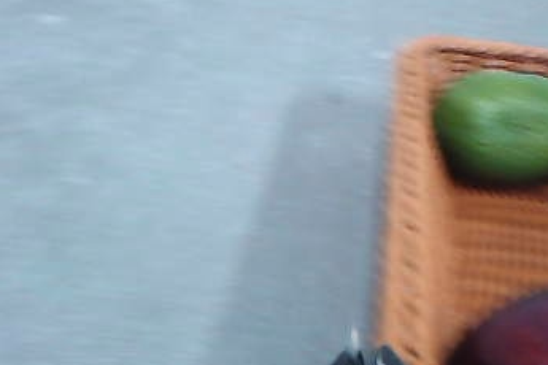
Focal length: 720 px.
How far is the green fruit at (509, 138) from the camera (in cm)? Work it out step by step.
Actual size ≈ 5.7 cm
Edge pixels: (509, 72), (509, 184)
Size in the image = 184 - 72 = 112 px
Depth = focal length · actual size / size in the image = 720 · 5.7 / 112 = 36.6 cm
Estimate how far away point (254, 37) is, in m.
0.540
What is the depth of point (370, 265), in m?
0.334
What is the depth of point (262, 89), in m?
0.470
